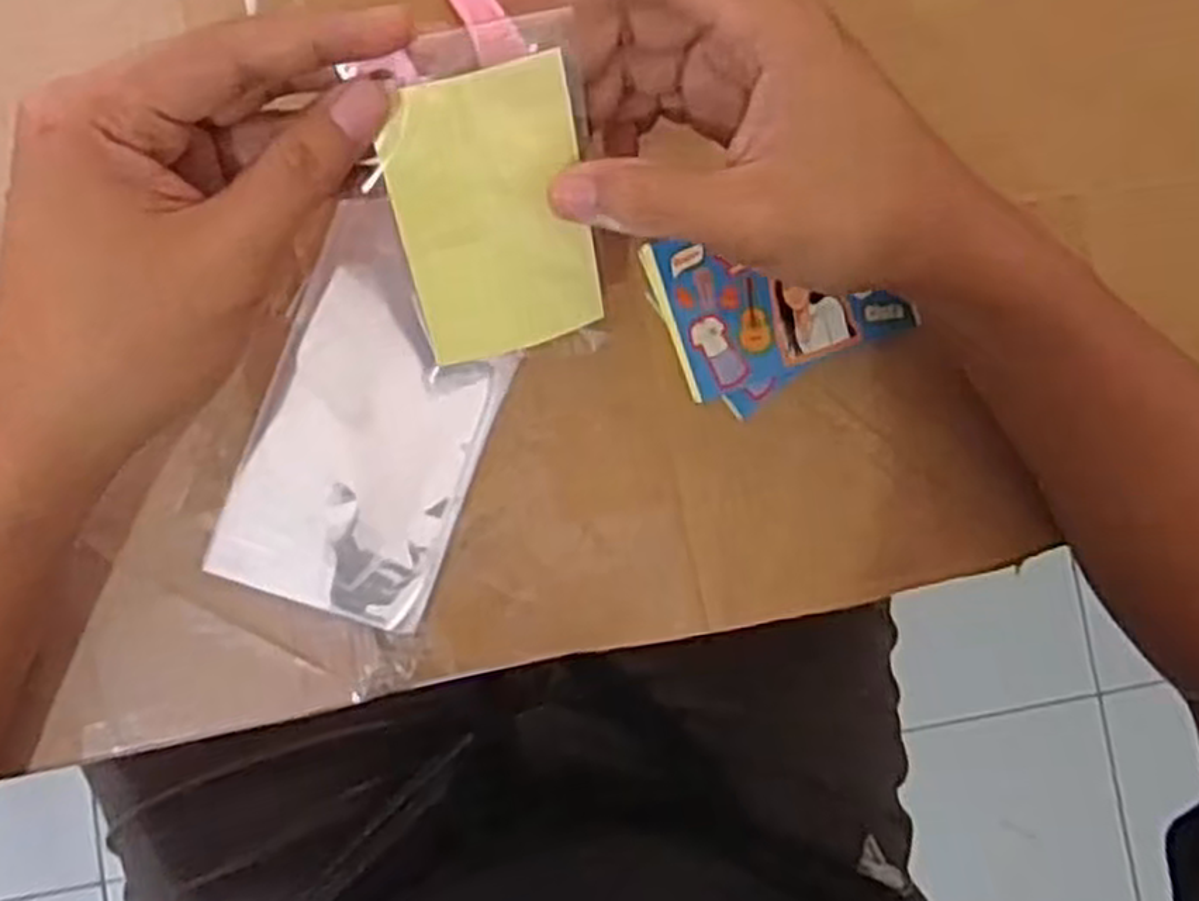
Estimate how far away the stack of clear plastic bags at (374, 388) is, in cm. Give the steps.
Edges: (386, 198), (237, 583)
Actual size ≈ 14.5 cm
Apparent size = √((386 − 237)² + (583 − 198)²) = 413 px
Focal length ≈ 1050 px
Depth = focal length × actual size ÷ apparent size = 1050 × 14.5 ÷ 413 = 36.9 cm
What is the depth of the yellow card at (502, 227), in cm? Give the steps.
Edges: (462, 75), (532, 348)
Actual size ≈ 8.8 cm
Apparent size = √((532 − 462)² + (348 − 75)²) = 282 px
Depth = focal length × actual size ÷ apparent size = 1050 × 8.8 ÷ 282 = 32.8 cm
